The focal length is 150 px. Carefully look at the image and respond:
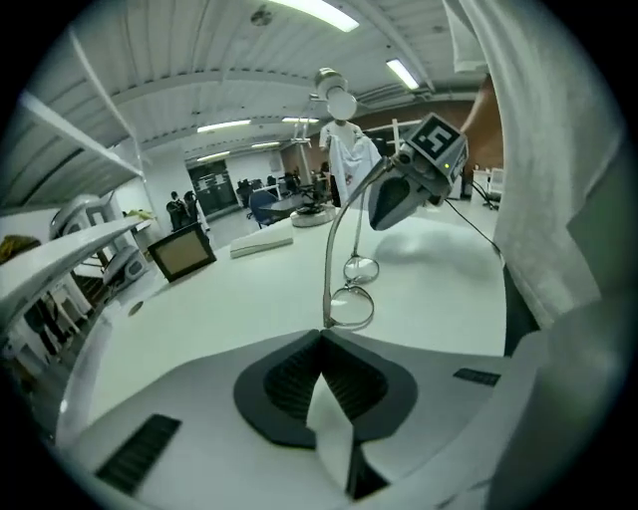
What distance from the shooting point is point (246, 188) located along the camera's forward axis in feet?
14.914

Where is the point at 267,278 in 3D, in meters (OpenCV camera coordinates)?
(-0.087, 0.045, 0.251)

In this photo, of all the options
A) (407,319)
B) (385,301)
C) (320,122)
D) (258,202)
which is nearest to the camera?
(407,319)

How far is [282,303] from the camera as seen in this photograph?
19.5 centimetres

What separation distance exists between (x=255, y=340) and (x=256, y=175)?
20.213ft

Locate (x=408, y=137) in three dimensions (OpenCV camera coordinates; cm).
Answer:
(13.4, -17.1, 17.1)

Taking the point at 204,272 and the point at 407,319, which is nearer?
the point at 407,319

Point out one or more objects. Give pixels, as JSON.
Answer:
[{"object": "glasses", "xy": [349, 304]}]

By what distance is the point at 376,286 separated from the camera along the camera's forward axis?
0.189 meters

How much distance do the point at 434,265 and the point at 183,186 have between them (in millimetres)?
6028

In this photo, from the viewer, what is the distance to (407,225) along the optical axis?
0.326m

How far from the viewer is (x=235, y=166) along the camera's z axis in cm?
469.4

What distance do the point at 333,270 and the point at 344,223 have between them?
8.11 inches

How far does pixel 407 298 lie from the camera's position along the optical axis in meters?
0.161

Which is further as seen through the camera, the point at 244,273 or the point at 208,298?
the point at 244,273

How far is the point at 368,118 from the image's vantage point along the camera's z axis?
346.4cm

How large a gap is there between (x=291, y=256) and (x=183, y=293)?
250 millimetres

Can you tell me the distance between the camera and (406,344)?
4.57 inches
